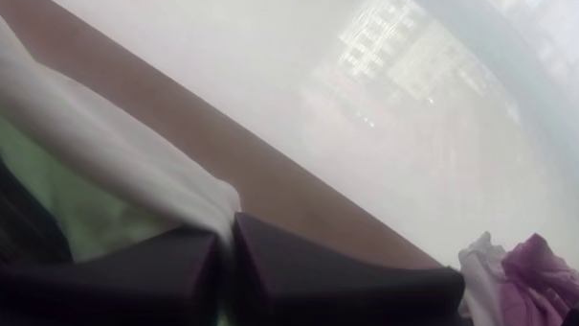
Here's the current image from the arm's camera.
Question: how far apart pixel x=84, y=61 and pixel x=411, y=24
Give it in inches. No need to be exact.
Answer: 13

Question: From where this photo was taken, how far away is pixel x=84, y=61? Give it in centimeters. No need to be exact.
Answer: 24

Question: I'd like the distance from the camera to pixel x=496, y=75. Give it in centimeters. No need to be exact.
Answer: 31

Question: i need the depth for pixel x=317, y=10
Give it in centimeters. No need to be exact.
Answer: 32

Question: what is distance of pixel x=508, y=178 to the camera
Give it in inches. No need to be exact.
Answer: 14

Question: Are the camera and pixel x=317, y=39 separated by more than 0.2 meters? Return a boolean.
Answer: true

